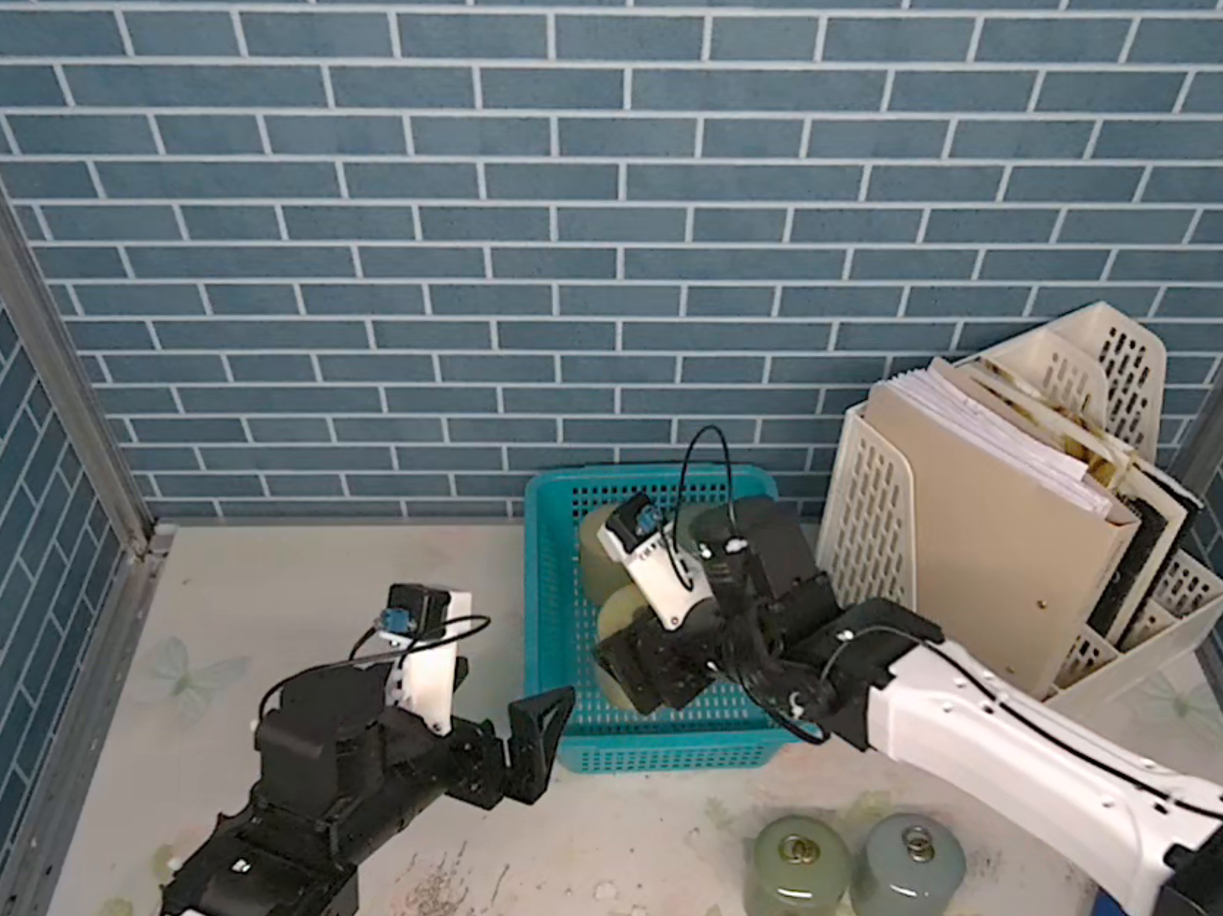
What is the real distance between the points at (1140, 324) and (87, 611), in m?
1.131
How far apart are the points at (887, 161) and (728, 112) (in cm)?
15.1
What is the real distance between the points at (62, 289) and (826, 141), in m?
0.729
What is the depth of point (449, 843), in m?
0.973
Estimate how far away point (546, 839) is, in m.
0.982
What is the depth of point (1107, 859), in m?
0.515
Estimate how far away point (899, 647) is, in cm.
61.0
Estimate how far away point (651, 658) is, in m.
0.764
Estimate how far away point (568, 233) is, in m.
0.998
